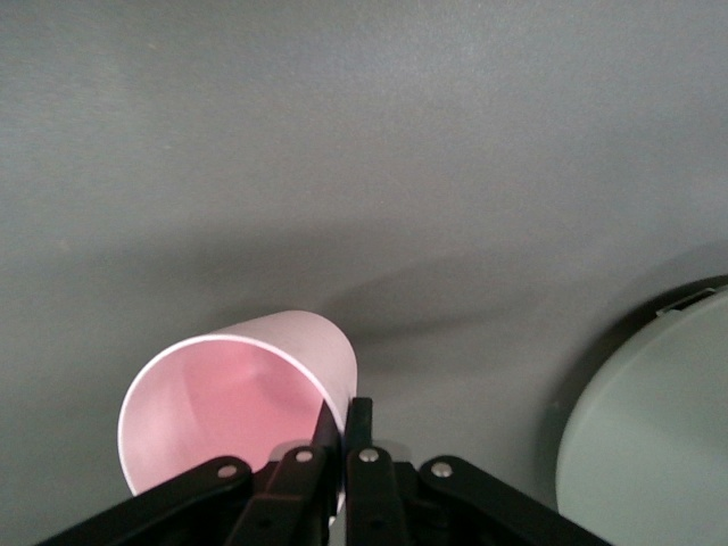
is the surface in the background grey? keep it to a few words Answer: yes, it's grey
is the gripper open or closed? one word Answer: closed
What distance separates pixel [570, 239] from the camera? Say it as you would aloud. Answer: twenty-five centimetres
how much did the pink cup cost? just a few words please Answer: can't tell from the photo
